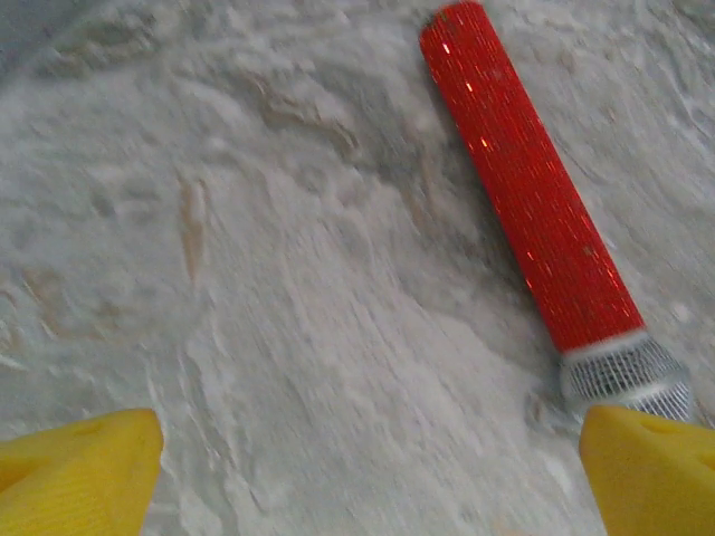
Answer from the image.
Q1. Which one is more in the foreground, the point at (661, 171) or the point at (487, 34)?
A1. point at (487, 34)

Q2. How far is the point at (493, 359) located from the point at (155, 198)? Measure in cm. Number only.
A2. 18.4

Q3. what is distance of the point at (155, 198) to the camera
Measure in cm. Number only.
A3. 21.4

